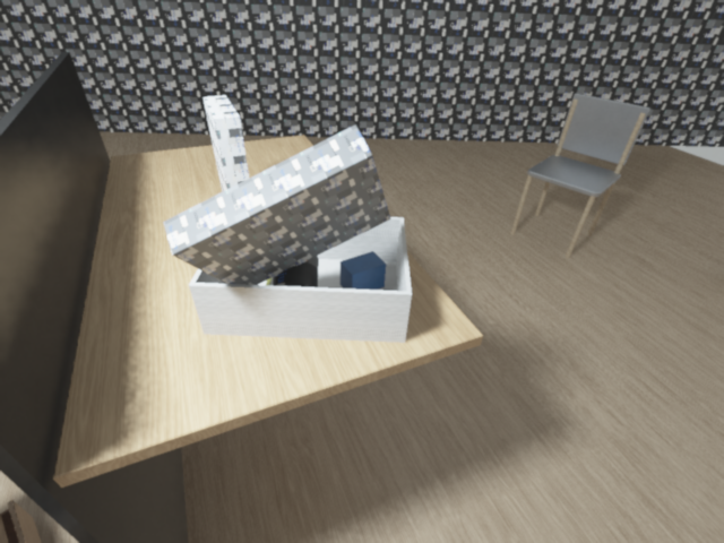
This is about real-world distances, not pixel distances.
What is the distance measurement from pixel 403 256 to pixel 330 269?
0.211 m

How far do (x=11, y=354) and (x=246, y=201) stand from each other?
36.7cm

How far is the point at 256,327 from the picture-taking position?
0.732 metres

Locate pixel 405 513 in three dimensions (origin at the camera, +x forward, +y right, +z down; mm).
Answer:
(1314, 145, 803)

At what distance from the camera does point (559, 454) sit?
1.491 m

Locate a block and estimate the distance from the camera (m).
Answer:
[363,272], 0.807 m

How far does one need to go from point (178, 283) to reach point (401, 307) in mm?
501

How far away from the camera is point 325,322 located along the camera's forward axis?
28.32 inches

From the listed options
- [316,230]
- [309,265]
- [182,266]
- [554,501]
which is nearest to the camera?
[316,230]

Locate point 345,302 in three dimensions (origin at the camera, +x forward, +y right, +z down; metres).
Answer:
(0.687, -0.029, 0.054)

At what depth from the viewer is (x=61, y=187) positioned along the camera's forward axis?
860mm

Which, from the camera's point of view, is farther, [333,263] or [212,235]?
[333,263]

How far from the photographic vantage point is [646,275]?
2.399 metres

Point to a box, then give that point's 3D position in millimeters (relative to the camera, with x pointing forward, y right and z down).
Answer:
[226,141], at (890, -304, -292)

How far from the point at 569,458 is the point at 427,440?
53.0cm

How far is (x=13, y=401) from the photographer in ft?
1.646

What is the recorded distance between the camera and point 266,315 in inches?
28.01

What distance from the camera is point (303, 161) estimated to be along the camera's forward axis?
0.559 m

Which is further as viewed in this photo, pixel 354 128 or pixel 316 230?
pixel 316 230
